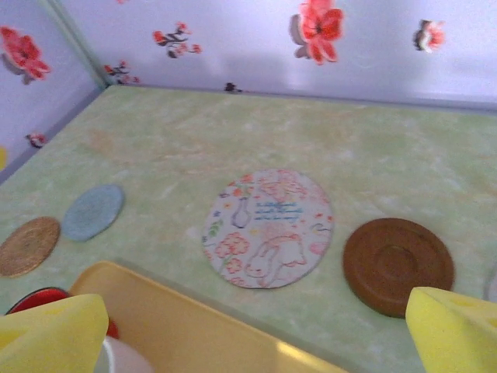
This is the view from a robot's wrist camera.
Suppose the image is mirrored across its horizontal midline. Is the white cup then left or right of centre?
left

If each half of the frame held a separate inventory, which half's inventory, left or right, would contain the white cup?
left

